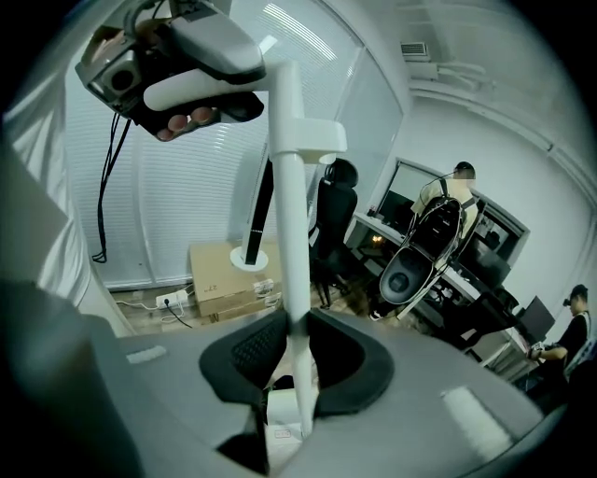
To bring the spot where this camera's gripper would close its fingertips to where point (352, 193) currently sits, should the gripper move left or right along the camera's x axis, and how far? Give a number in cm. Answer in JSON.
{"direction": "right", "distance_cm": 32.4}

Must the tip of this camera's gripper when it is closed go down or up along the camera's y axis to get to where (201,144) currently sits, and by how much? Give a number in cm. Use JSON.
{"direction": "up", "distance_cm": 57.2}

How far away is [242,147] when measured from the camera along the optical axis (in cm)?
73.5

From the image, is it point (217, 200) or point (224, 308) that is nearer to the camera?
point (224, 308)

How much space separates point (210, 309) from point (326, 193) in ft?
3.230

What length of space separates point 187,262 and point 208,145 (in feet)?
2.623

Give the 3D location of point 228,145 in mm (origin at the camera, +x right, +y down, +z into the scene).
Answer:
(-395, -547, 680)

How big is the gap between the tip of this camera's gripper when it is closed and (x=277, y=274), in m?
0.776

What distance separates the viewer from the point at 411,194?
1737mm

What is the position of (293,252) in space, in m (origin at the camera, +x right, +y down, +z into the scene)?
(-0.002, 0.008, 0.095)

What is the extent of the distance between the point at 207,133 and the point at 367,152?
1.570 meters

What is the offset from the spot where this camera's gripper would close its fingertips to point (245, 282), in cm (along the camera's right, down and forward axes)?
(-26.6, 17.3, 61.3)

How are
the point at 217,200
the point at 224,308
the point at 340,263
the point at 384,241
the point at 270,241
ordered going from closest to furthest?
the point at 224,308 → the point at 217,200 → the point at 340,263 → the point at 270,241 → the point at 384,241

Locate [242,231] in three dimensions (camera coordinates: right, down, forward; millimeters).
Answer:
(-410, -63, 1041)

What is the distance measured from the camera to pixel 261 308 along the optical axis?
0.849 meters

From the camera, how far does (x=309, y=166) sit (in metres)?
1.067

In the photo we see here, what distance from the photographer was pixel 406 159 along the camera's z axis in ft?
5.405

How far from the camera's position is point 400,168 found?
1.809 metres

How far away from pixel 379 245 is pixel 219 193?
2482mm

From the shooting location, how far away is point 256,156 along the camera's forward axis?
81.5cm

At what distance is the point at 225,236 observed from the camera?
0.970 meters

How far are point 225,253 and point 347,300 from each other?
1270 millimetres

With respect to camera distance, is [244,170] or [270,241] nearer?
[244,170]

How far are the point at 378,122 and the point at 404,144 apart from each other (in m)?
0.860

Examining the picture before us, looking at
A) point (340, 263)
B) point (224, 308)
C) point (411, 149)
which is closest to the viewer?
point (224, 308)

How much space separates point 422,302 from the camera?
1.664 m

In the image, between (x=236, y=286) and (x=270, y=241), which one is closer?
(x=236, y=286)
